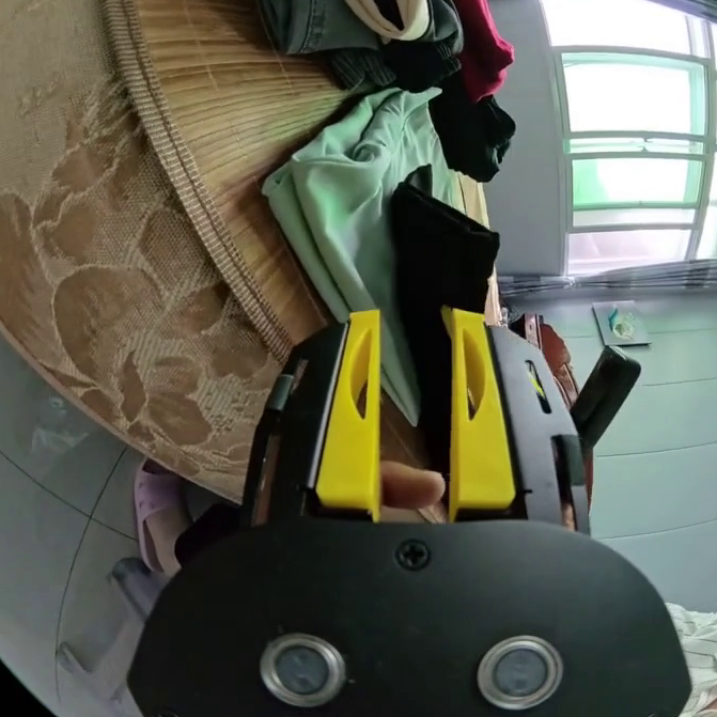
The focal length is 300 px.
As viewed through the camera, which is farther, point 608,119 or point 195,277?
point 608,119

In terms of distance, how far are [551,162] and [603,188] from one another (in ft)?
2.52

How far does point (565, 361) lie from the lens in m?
2.74

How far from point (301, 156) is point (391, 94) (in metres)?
0.27

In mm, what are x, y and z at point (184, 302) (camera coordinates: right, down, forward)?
(-112, -32, 175)

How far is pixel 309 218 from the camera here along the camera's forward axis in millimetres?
203

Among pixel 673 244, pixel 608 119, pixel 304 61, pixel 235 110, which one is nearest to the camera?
pixel 235 110

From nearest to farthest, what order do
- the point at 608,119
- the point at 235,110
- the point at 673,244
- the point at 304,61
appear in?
the point at 235,110 → the point at 304,61 → the point at 608,119 → the point at 673,244

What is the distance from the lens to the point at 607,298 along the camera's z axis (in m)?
2.99

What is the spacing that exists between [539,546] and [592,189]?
390.4 cm

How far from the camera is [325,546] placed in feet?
0.18

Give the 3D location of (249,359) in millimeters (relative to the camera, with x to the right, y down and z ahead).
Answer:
(-82, 2, 223)

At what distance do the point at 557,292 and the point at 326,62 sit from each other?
13.390 ft

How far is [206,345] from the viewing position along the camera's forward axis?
197 millimetres

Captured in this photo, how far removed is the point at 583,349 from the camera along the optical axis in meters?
2.84

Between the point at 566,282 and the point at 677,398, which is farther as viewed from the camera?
the point at 566,282

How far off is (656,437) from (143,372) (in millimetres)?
3557

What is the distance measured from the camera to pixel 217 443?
10.51 inches

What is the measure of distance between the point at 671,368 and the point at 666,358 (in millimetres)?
142

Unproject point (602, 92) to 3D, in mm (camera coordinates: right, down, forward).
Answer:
(2258, -2545, 1481)

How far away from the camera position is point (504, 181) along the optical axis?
2.54 metres

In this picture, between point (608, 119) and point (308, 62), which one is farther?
point (608, 119)

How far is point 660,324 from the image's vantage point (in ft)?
8.00
